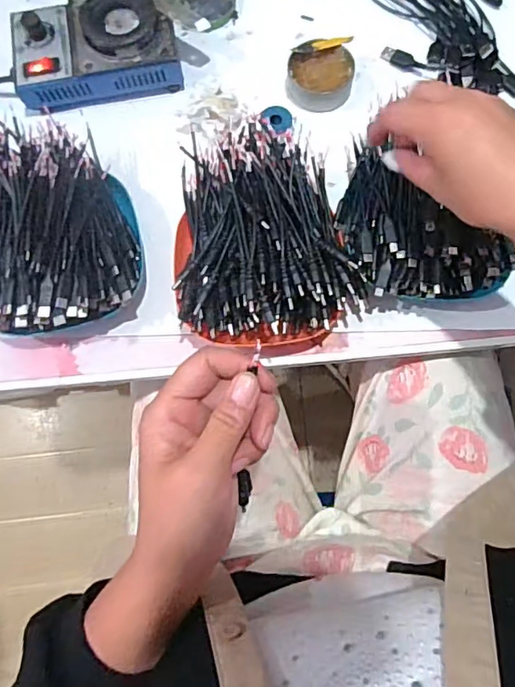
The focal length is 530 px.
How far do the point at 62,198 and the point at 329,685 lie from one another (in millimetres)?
368

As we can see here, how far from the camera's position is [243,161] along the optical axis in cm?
41.8

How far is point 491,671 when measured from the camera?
25.7 cm

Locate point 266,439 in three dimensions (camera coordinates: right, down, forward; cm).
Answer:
(0.6, 5.2, 31.2)

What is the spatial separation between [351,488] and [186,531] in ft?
0.97

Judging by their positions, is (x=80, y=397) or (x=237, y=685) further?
(x=80, y=397)

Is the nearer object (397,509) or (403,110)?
(403,110)

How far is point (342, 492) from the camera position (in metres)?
0.56

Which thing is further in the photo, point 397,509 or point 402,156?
point 397,509

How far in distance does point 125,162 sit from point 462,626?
429 millimetres

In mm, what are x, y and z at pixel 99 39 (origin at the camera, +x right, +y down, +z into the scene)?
(-145, -280, 463)

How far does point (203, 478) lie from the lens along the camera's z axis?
284 mm

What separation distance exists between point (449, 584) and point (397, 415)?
18.2 centimetres

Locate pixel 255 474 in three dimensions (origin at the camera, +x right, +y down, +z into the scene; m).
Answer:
(-0.001, 0.114, 0.501)

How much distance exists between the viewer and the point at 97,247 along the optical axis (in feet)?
1.38

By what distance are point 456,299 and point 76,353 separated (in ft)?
1.04

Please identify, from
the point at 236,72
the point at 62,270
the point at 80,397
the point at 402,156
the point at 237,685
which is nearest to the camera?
the point at 237,685

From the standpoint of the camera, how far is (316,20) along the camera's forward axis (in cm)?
50.7

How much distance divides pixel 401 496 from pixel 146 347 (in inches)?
10.18

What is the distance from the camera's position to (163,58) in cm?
46.6

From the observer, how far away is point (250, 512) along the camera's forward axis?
49.6cm

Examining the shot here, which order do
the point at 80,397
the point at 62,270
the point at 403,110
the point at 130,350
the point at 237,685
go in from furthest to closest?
the point at 80,397 → the point at 130,350 → the point at 62,270 → the point at 403,110 → the point at 237,685

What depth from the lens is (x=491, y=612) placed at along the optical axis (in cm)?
28.7
